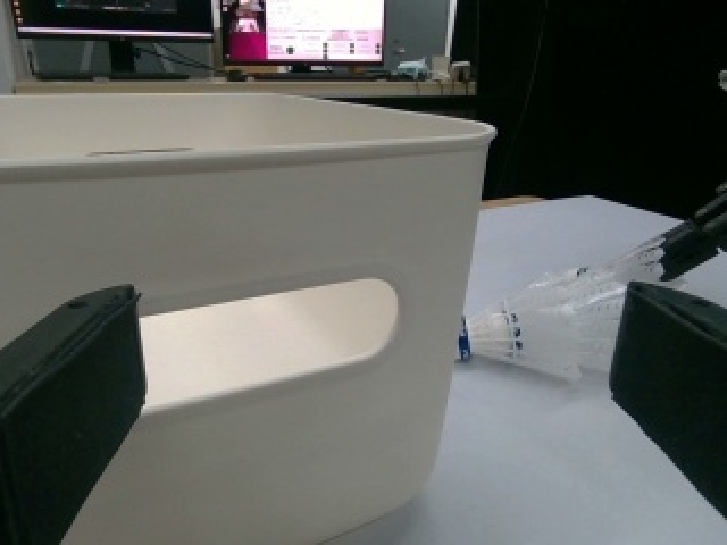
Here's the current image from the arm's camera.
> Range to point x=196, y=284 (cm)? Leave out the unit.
11.1
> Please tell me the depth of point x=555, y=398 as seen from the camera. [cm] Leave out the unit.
27.6
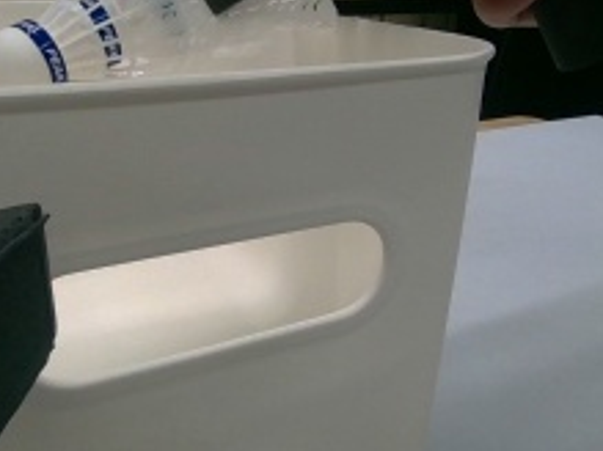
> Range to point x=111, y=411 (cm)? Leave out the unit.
13.1
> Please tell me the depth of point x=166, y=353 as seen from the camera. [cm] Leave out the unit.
26.4
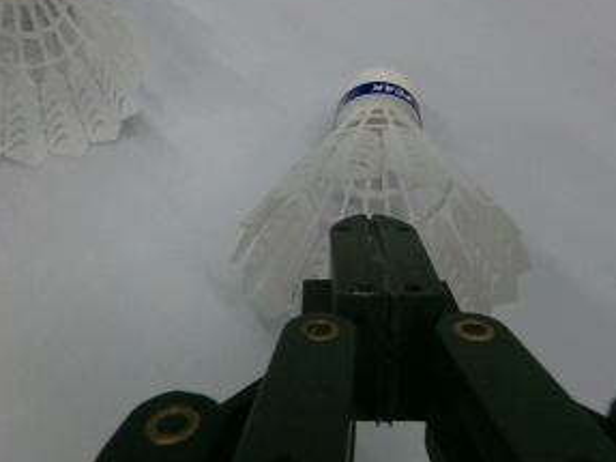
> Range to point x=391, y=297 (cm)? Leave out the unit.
7.7
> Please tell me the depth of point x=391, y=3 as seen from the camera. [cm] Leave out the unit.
18.4
